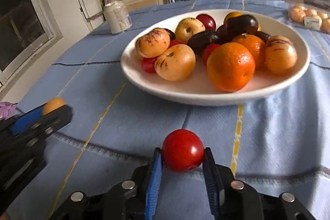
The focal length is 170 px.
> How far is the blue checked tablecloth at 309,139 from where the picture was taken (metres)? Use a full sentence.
Looking through the camera, the blue checked tablecloth at 309,139 is about 0.123 metres away.
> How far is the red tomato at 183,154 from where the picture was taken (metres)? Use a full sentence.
Looking through the camera, the red tomato at 183,154 is about 0.107 metres away.
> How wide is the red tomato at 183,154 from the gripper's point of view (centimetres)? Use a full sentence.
A gripper closing on the red tomato at 183,154 needs an opening of about 2.9 centimetres.
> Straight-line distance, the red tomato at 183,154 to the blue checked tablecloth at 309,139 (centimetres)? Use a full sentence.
The Euclidean distance from the red tomato at 183,154 to the blue checked tablecloth at 309,139 measures 11.7 centimetres.
